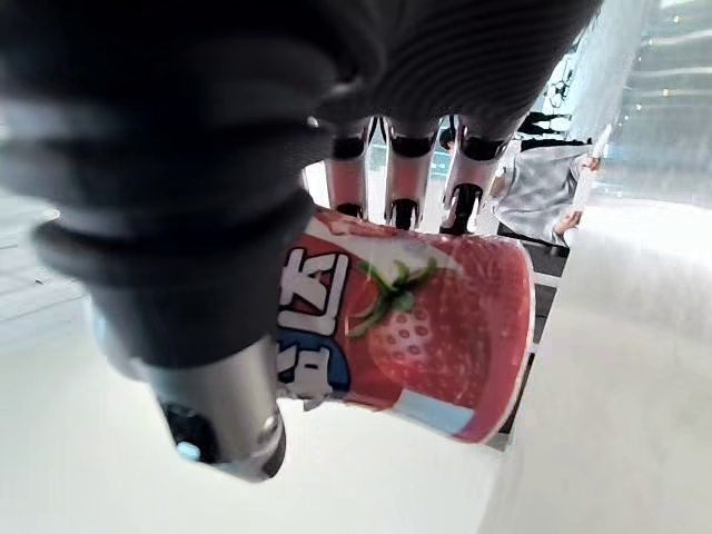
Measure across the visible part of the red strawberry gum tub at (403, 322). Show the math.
Real span ≈ 5.3 cm
Edges: (389, 410), (418, 234)
Span in the image = √((418 - 389)² + (410 - 234)²) = 178 px
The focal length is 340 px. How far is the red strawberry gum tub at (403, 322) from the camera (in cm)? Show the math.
Depth = focal length · real span / span in the image = 340 · 5.3 / 178 = 10.1 cm
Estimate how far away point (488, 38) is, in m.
0.06
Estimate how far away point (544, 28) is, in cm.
6.1
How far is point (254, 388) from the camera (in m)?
0.07
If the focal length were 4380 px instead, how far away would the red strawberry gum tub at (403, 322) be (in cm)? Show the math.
Depth = focal length · real span / span in the image = 4380 · 5.3 / 178 = 130.4 cm
